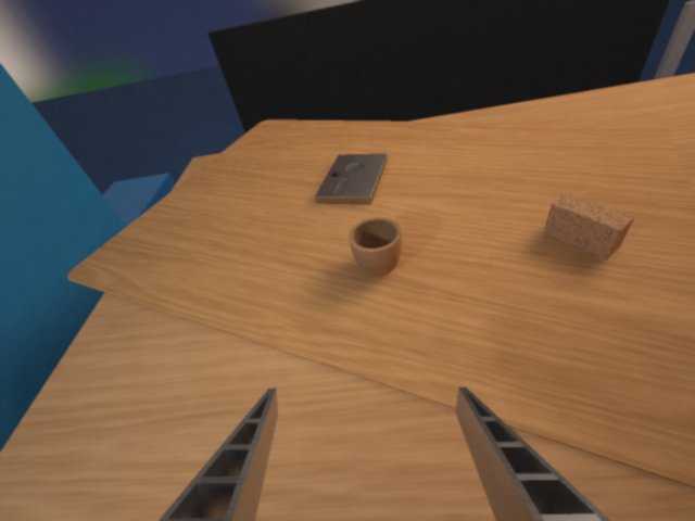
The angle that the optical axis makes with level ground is 43 deg.
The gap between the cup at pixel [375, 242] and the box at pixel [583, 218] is 140mm.
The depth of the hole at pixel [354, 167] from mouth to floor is 5mm.
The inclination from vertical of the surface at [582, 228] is 0 deg.
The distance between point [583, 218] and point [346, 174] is 276mm.
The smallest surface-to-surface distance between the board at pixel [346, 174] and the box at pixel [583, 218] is 188mm.
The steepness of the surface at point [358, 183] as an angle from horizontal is 0 deg.
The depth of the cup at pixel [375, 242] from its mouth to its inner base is 34mm.
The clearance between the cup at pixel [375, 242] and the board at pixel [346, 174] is 82mm.
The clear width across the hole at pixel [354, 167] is 27mm.
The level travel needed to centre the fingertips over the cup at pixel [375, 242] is 183mm.
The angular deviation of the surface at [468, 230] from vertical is 90 deg.
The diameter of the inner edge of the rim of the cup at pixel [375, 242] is 41mm.
